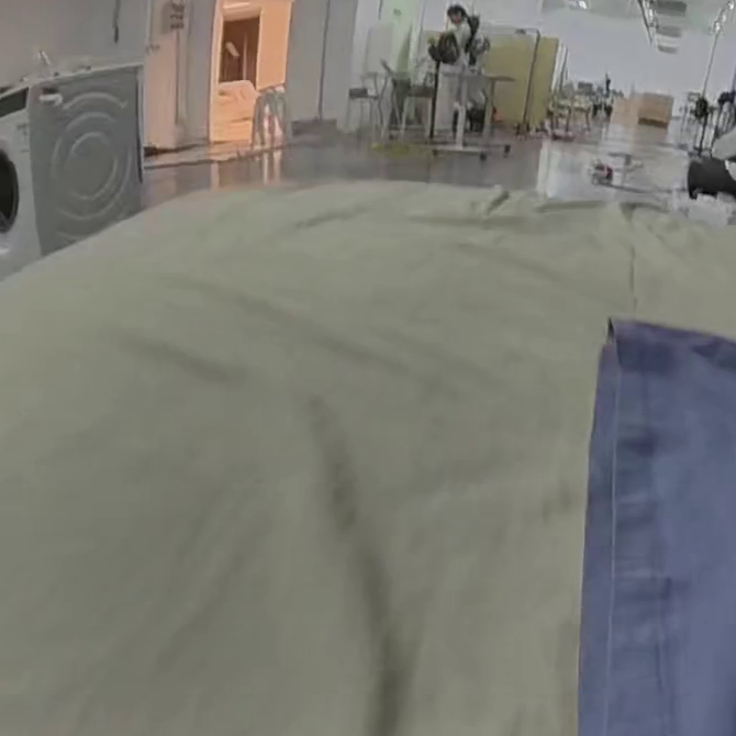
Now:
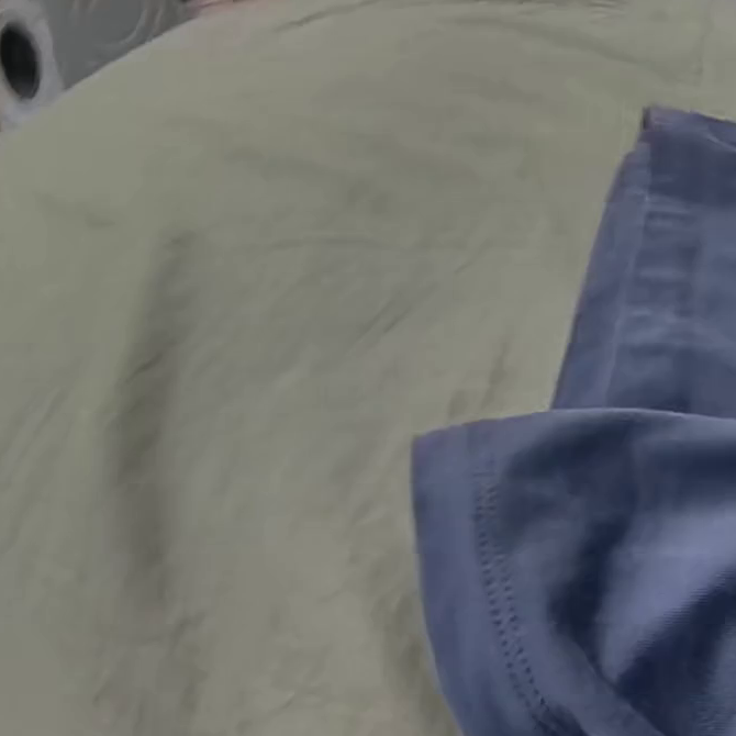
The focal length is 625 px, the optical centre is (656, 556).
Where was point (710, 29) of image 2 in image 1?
[633, 255]
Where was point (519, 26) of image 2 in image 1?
[494, 251]
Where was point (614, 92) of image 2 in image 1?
[577, 312]
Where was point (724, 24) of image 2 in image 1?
[644, 251]
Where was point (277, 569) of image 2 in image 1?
[467, 576]
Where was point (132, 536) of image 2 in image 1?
[356, 560]
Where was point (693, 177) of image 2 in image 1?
[648, 382]
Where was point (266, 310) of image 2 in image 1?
[404, 448]
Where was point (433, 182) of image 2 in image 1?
[484, 379]
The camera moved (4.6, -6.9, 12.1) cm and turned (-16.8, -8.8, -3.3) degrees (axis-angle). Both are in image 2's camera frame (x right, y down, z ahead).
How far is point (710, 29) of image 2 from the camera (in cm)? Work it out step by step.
Same point in image 1: (633, 255)
Lens distortion: too large to triangulate
Depth by eye ~ 40.8 cm
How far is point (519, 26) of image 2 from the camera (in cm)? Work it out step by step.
Same point in image 1: (494, 251)
Lens distortion: too large to triangulate
Depth by eye ~ 36.8 cm
